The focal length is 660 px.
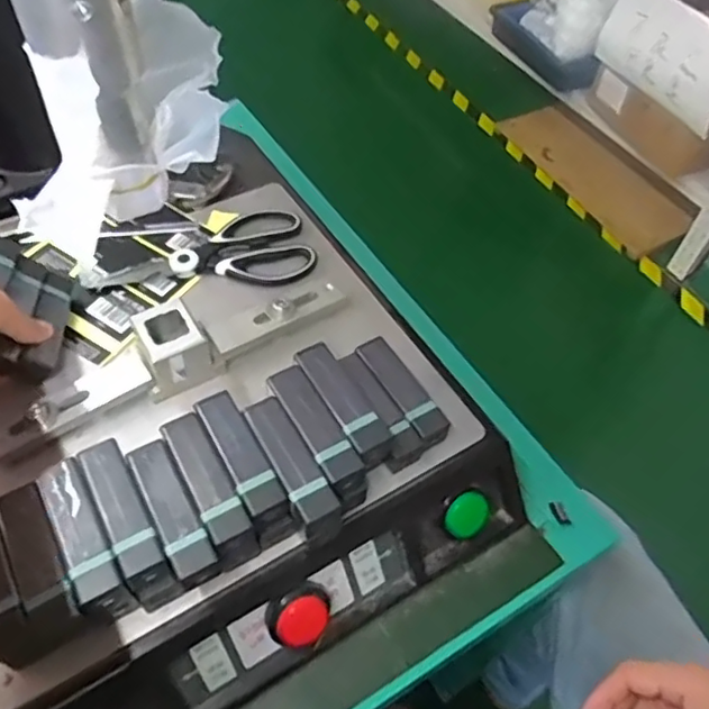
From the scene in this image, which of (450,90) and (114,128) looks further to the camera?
(450,90)

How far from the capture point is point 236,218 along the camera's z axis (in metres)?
0.613

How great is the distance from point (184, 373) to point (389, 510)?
0.587 ft

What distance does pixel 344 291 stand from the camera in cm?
55.8

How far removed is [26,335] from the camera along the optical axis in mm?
461

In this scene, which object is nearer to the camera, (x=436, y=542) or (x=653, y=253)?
(x=436, y=542)

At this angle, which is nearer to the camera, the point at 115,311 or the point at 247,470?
the point at 247,470

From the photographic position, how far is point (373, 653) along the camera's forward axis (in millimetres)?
476

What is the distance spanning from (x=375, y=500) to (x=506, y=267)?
178.8cm

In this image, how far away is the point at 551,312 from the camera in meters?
2.059

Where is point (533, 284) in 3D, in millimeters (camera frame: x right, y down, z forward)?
(560, -220, 2082)

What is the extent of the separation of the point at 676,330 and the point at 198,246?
147.3 centimetres

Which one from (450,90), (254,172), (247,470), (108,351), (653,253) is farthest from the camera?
(450,90)

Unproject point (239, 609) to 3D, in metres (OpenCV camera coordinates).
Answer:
(-0.074, 0.164, 0.428)

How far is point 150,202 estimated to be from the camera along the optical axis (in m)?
0.365

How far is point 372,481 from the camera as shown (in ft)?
1.518

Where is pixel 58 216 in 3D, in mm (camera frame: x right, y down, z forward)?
(-145, -68, 317)

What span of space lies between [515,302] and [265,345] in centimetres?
174.3

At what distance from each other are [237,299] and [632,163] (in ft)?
5.108

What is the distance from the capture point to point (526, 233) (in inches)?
79.34

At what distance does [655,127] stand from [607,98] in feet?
0.577

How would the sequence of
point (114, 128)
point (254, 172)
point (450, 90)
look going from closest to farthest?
point (114, 128) < point (254, 172) < point (450, 90)

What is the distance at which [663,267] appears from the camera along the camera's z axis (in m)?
1.663
